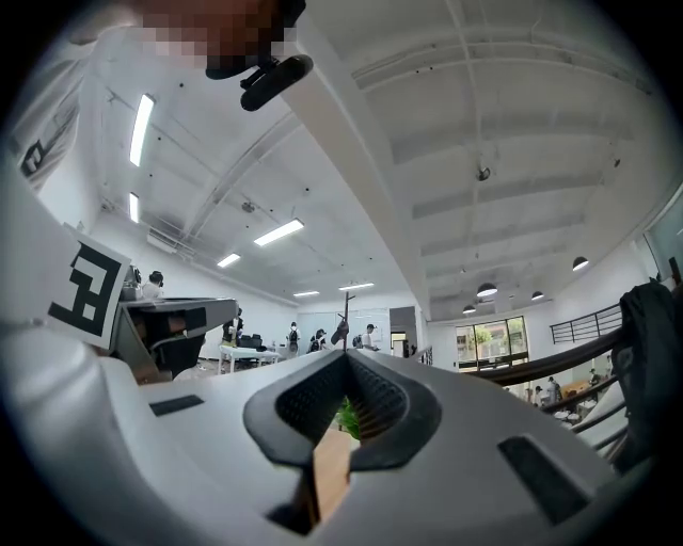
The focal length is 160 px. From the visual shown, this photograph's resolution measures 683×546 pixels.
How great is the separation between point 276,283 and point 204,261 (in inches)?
125.27

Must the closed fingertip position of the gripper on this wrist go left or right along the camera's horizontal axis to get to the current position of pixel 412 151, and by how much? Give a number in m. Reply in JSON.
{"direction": "right", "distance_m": 1.109}

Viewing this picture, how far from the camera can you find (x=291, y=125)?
1.69 meters

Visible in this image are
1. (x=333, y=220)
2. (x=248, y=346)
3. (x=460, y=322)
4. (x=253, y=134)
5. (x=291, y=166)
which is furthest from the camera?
(x=460, y=322)

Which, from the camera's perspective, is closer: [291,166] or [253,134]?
[253,134]

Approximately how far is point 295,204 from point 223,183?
154.0 cm

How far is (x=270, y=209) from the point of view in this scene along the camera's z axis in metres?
3.45

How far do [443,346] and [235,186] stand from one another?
8942 mm

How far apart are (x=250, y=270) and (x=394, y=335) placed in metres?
6.33

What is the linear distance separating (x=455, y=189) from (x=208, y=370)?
7.66 metres

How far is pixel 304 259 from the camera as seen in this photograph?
5.60m

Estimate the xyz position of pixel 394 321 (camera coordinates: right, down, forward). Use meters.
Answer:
(1.987, 1.904, 5.981)

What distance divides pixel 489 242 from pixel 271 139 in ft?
18.75

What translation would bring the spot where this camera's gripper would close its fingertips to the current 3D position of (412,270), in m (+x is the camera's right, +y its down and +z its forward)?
(1.145, -0.092, 2.426)

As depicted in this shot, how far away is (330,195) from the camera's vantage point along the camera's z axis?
3.11 metres

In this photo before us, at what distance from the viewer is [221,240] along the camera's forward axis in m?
4.55

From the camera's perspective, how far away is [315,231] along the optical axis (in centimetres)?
422.7

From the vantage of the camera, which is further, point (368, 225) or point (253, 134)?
point (368, 225)

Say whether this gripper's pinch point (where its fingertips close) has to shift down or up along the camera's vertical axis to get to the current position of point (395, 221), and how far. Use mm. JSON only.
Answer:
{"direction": "up", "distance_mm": 534}

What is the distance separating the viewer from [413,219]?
349.3 centimetres

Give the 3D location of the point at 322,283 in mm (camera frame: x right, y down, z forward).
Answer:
(-960, 495, 7548)

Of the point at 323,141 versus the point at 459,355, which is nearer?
the point at 323,141

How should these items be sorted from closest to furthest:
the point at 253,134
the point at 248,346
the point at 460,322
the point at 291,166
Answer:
the point at 253,134 → the point at 291,166 → the point at 248,346 → the point at 460,322

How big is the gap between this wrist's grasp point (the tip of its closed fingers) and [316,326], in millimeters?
7237

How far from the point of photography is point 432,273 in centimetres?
572.2

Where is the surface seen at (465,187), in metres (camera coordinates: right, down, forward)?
(2.442, -1.708, 2.539)

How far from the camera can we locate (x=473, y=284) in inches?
235.80
